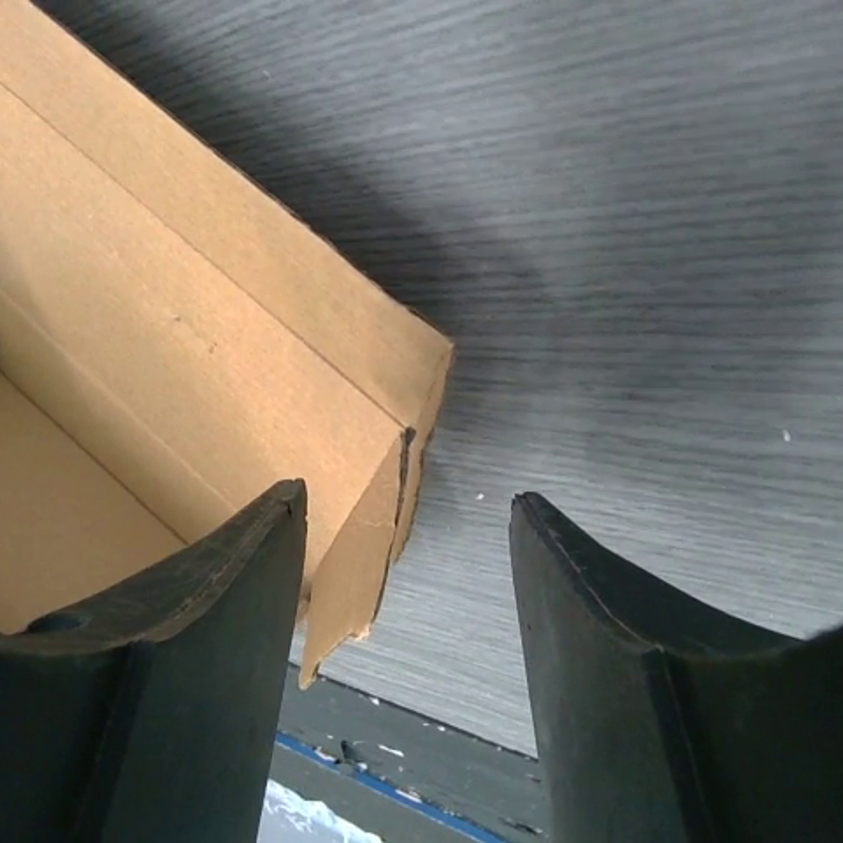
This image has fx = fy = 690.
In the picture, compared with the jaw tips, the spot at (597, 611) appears lower.
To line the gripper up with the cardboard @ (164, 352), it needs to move 7.9 cm left.
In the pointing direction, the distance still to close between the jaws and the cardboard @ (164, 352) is 7.5 cm.
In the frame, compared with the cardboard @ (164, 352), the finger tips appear lower.
